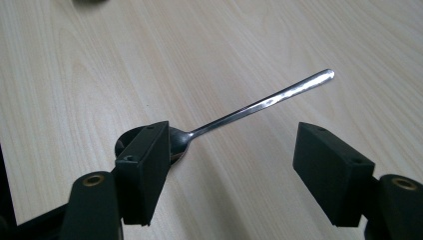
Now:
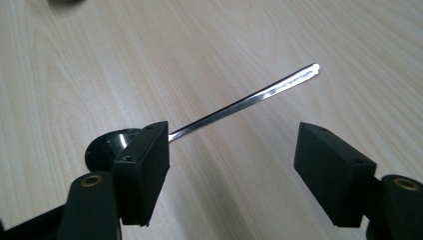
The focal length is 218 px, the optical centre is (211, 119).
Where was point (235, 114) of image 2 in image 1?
[254, 114]
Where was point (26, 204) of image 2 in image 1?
[55, 194]
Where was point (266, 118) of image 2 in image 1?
[283, 119]
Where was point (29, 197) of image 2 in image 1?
[58, 187]
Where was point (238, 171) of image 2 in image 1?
[257, 168]
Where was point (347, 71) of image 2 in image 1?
[359, 77]
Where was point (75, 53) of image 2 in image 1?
[99, 51]
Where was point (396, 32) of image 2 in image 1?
[405, 42]
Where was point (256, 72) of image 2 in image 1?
[273, 75]
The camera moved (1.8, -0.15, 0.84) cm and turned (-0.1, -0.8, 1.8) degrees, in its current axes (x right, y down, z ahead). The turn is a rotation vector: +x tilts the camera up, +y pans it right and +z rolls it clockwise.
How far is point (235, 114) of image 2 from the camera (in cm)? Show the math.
Match in image 1: (254, 114)
Lens distortion: small
With the camera's turn undone = (254, 114) rotated by (0.1, 0.8, -1.8) degrees = (257, 112)
Shift in x = 257 - 235 = 22 px
Pixels from centre = 257 - 211 = 46 px
Depth = (focal length × move right - pixels from centre × move ahead) / shift = (218 × 1.8 - 46 × 0.84) / 22 = (392.4 - 38.64) / 22 = 353.76 / 22 = 16.1 cm
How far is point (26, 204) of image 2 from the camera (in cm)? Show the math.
Match in image 1: (55, 194)
Lens distortion: small
With the camera's turn undone = (55, 194) rotated by (0.1, 0.8, -1.8) degrees = (62, 198)
Shift in x = 62 - 26 = 36 px
Pixels from centre = 62 - 211 = -149 px
Depth = (focal length × move right - pixels from centre × move ahead) / shift = (218 × 1.8 - (-149) × 0.84) / 36 = (392.4 - (-125.16)) / 36 = 517.56 / 36 = 14.4 cm
